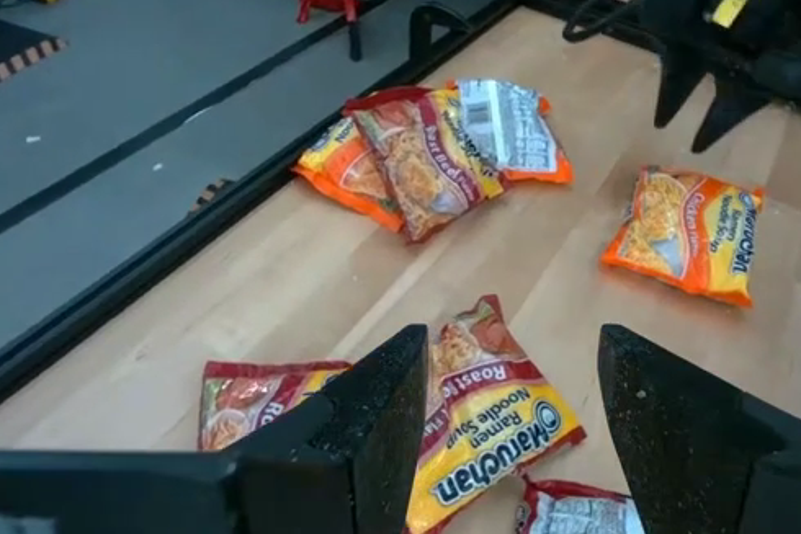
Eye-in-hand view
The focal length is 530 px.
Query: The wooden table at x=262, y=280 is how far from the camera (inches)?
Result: 16 in
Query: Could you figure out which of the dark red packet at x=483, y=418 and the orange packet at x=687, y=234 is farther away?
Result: the orange packet
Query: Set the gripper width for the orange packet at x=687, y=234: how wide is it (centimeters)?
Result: 10 cm
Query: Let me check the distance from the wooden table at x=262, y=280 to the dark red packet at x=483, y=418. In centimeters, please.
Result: 21 cm
